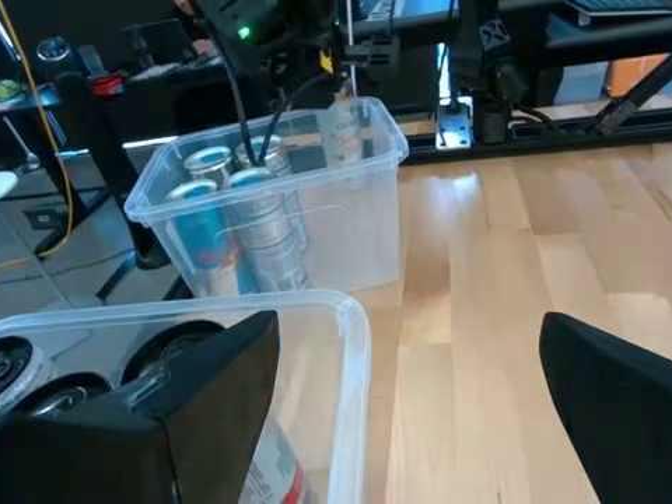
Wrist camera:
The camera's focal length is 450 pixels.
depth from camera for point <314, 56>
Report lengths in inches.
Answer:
about 19.4 in
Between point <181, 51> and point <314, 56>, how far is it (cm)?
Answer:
about 196.4 cm
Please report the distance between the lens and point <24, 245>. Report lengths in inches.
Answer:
about 107.6 in
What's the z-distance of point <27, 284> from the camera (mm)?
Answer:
about 2376 mm
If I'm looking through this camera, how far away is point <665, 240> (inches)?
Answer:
about 18.0 in
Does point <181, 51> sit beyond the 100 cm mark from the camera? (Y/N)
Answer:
Y
